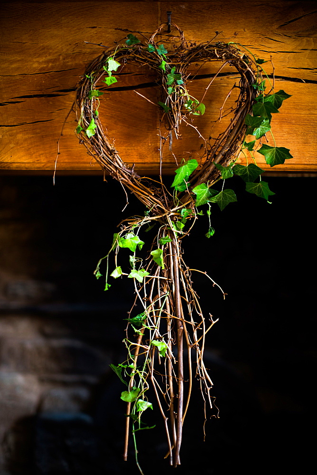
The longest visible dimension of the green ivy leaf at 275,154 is 5.4 cm.
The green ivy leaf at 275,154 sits 65.9 cm from the camera.
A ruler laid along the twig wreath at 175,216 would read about 67.3 cm.
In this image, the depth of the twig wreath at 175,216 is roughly 66.0 cm.
